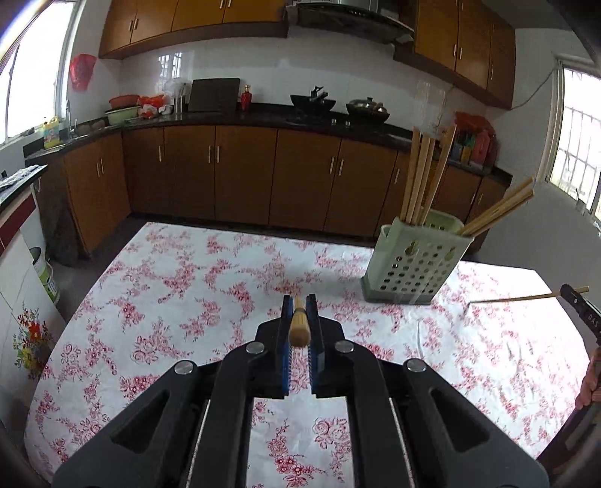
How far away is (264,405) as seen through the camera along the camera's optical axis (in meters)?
0.193

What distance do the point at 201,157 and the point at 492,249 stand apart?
8.045 feet

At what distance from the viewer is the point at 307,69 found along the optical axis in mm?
1456

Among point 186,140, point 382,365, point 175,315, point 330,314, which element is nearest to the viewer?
point 382,365

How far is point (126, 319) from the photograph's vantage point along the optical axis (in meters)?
0.231

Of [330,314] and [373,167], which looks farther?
[373,167]

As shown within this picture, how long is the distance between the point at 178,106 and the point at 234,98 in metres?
0.499

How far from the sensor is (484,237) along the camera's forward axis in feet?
5.416

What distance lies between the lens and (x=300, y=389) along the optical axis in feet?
0.704

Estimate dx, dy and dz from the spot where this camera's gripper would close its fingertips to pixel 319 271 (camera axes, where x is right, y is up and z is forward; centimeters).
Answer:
(3.2, -1.1, 25.0)

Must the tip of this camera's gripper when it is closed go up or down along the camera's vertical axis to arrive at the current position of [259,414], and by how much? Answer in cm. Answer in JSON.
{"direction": "down", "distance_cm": 13.6}

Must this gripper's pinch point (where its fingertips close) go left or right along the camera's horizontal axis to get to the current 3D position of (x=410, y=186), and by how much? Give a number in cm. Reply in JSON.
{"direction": "right", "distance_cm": 11.4}

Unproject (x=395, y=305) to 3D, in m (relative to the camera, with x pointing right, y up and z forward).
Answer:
(0.153, -0.098, 0.342)

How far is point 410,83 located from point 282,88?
3.606 ft

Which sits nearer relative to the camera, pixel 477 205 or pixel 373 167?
pixel 373 167

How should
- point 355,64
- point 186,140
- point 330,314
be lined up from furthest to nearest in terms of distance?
point 355,64 → point 186,140 → point 330,314

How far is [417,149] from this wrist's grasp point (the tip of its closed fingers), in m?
0.167

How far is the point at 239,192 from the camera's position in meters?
1.459

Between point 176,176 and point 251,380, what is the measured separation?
1.623 m

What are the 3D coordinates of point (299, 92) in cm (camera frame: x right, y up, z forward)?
(0.0, 121.5, 156.8)

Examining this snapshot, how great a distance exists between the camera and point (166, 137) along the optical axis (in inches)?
47.78

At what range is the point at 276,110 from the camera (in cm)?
163.5

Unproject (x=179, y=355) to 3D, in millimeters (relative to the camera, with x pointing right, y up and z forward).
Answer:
(-138, -128, 218)

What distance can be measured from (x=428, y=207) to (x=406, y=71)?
6.585 feet

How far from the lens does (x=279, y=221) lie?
1.593m

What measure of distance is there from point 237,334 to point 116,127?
6.009ft

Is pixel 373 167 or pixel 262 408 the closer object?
pixel 262 408
